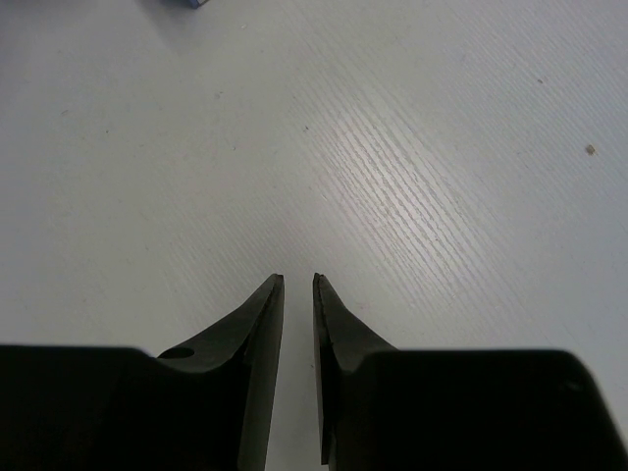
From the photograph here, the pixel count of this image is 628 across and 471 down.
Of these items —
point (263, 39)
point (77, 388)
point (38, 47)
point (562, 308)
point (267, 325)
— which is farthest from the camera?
point (38, 47)

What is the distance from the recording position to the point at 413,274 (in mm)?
258

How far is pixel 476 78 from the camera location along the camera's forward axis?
0.258 meters

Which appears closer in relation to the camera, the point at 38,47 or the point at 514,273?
the point at 514,273

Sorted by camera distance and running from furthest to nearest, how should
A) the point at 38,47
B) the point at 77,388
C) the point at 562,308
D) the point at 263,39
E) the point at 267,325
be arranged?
the point at 38,47, the point at 263,39, the point at 562,308, the point at 267,325, the point at 77,388

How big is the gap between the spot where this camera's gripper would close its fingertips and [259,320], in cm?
5.2

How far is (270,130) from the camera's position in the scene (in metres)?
0.273

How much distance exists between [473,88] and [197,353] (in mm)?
257

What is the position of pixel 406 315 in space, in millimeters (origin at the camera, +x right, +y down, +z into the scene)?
(62, 50, 258)

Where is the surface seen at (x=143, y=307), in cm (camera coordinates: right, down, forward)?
(-12.5, 4.8, 27.9)

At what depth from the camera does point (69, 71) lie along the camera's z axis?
294mm

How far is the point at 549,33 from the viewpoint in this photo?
254 millimetres

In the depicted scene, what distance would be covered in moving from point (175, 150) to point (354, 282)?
6.36 inches

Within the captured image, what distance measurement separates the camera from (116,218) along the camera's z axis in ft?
0.934

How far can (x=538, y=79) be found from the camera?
25.4 cm

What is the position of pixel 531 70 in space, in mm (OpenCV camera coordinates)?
(145, -115, 254)

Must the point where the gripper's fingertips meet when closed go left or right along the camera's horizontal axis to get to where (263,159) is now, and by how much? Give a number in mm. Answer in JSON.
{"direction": "left", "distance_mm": 30}

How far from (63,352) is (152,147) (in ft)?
0.915

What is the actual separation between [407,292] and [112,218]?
8.71 inches

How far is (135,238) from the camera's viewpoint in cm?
28.2

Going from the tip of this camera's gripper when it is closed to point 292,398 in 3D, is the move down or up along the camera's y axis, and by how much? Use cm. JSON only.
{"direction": "down", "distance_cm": 9.2}

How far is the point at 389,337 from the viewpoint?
258 millimetres

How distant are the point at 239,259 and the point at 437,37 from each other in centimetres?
20.6

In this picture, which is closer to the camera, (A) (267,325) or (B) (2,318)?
(A) (267,325)

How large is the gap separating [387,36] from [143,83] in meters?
0.182

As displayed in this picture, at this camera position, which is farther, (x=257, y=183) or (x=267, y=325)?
(x=257, y=183)

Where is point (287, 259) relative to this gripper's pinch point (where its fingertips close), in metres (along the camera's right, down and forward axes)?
(-0.013, -0.004, 0.119)
